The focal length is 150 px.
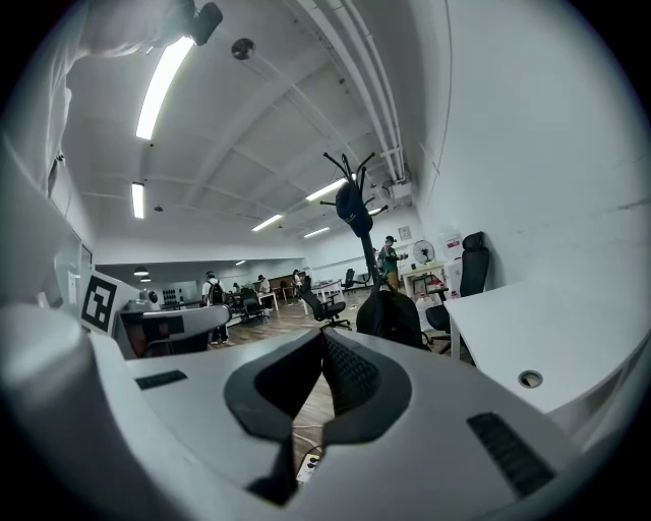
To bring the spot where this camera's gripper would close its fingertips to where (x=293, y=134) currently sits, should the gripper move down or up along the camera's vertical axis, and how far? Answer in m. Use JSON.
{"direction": "up", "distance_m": 2.344}

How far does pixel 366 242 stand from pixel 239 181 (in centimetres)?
391.7

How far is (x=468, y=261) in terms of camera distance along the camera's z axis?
4.112 feet

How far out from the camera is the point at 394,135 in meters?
1.731

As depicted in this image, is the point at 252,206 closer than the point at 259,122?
No

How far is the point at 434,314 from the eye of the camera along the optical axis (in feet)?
4.206

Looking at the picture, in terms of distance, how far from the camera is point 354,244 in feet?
17.250

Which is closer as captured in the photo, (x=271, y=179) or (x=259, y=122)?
(x=259, y=122)

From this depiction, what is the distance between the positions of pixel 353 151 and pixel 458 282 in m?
3.213

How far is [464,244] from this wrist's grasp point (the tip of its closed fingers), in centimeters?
193.2

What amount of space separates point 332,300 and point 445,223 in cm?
247.7

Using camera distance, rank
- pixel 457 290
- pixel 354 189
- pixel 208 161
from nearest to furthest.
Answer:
pixel 354 189 → pixel 457 290 → pixel 208 161

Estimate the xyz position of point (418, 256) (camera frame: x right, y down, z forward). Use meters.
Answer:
(2.946, 0.022, 4.415)

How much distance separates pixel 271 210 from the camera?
190.44 inches

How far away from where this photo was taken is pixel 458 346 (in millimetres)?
698

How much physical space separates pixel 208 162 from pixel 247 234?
296.1cm

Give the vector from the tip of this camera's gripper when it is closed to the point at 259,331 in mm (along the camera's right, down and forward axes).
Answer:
(-1600, 1799, 3307)

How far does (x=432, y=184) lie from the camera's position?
2189 millimetres

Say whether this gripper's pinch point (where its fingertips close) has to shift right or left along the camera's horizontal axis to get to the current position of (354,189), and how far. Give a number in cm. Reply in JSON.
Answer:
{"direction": "right", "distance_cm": 15.2}

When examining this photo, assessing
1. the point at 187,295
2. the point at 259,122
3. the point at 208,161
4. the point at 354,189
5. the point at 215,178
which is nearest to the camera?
the point at 354,189

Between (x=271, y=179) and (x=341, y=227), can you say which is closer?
(x=271, y=179)

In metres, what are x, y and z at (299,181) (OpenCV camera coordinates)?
(-0.680, -1.992, 3.842)

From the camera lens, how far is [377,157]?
3.230 metres

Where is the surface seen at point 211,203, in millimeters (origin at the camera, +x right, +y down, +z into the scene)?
(-3313, -1549, 3747)

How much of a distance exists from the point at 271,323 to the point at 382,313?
416.2 cm

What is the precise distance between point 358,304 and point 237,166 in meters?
4.497

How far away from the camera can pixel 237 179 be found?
325.0cm
